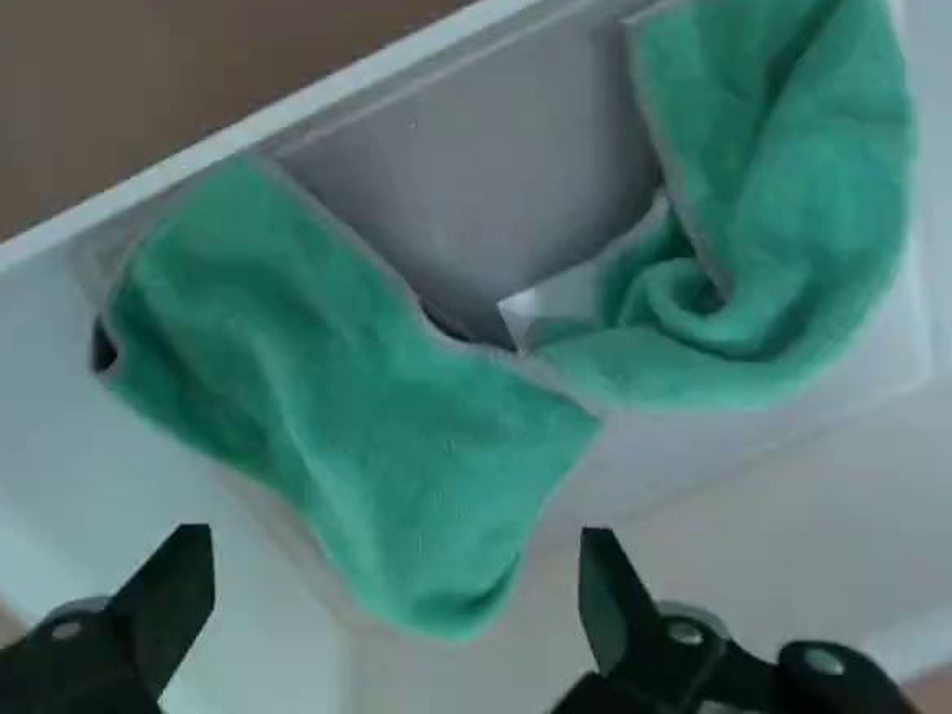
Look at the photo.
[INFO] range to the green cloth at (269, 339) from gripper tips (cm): 8.5
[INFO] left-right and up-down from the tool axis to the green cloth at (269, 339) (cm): left by 4.7; up by 4.1
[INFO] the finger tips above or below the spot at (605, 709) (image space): above
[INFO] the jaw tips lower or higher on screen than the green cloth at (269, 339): lower
